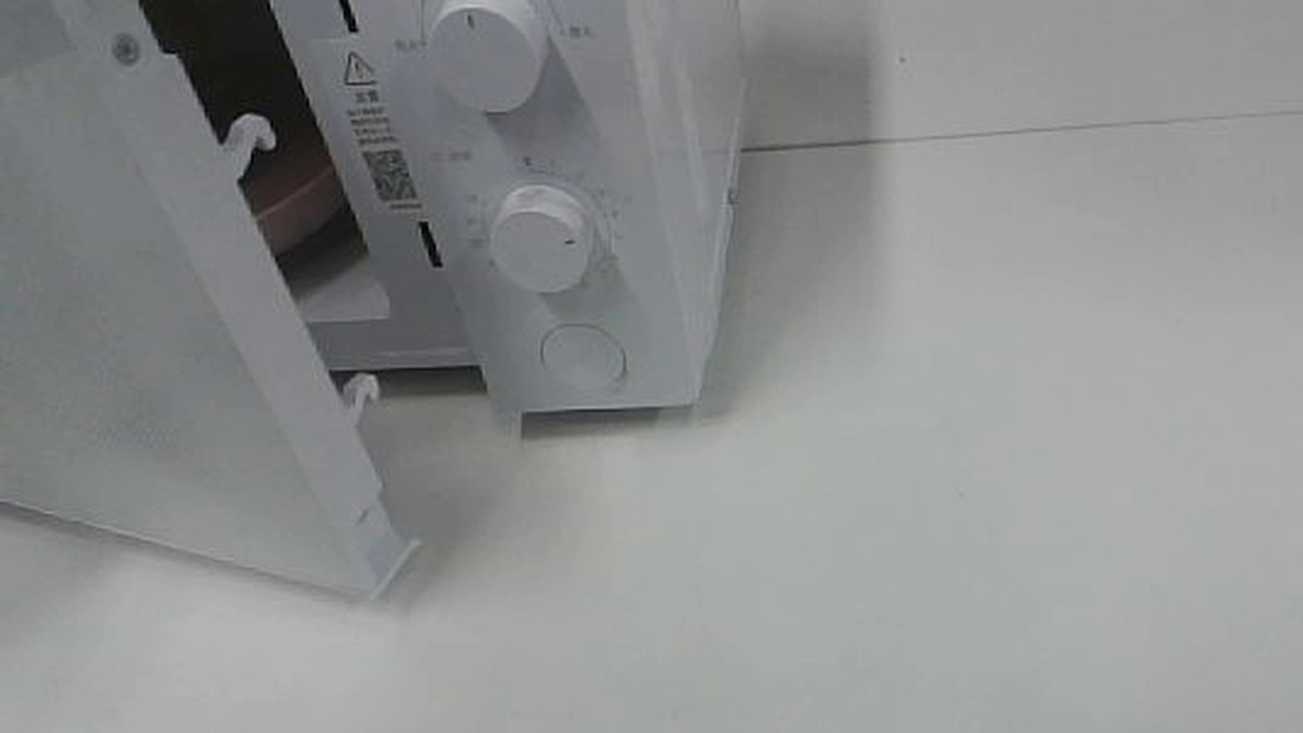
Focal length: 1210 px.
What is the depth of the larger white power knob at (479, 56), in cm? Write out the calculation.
Actual span ≈ 3.8 cm
Endpoints: (432, 56), (546, 56)
Span in the image = 546 - 432 = 114 px
Depth = focal length · actual span / span in the image = 1210 · 3.8 / 114 = 40.3 cm
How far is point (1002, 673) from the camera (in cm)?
43.9
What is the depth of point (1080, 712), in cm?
42.5
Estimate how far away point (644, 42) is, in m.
0.43
